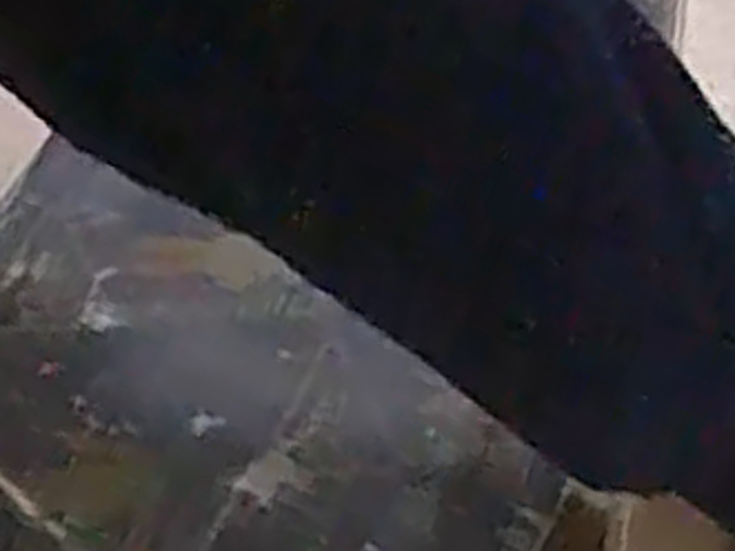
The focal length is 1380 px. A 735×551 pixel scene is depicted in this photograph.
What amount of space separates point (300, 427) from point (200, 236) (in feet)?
0.459

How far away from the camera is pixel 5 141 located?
154.4 centimetres

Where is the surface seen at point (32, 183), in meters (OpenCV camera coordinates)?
(-0.207, -0.057, 0.896)

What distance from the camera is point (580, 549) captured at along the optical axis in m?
0.758

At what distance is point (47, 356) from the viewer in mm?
858

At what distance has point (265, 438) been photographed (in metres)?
0.819

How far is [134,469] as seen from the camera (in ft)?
2.707

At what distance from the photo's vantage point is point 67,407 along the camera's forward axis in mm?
844

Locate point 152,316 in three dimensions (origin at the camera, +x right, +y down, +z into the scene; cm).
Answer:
(-13.0, 2.6, 86.5)

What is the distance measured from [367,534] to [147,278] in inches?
8.48

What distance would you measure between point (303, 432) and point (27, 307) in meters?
0.191

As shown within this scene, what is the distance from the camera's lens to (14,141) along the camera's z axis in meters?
1.539

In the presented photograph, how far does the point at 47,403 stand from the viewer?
846 millimetres

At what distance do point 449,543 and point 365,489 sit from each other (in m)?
0.059

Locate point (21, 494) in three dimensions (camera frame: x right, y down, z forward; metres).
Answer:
(-0.199, 0.128, 0.824)

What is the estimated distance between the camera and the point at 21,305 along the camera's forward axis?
87.2 cm

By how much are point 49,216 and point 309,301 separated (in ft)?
0.584

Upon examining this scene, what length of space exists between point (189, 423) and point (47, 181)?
0.186 meters
